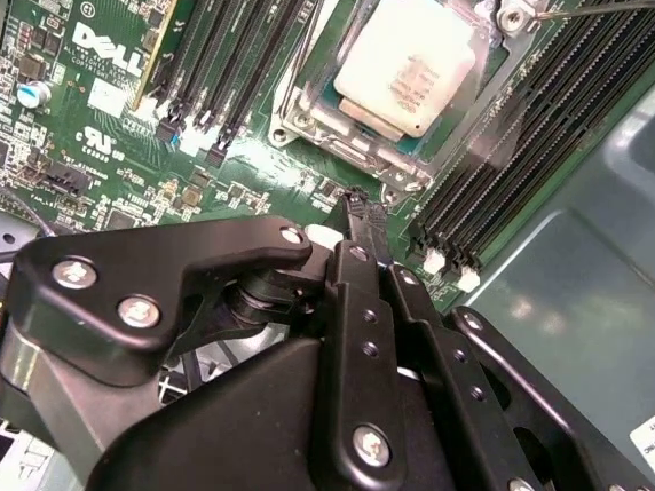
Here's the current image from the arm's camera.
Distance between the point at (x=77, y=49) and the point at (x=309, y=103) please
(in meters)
approximately 0.090 meters
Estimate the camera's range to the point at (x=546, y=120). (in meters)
approximately 0.185 meters
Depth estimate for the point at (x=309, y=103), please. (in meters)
approximately 0.176 meters
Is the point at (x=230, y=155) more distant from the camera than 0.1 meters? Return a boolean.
true
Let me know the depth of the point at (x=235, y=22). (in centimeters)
approximately 16.2 centimeters
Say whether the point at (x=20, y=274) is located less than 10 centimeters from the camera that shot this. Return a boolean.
true
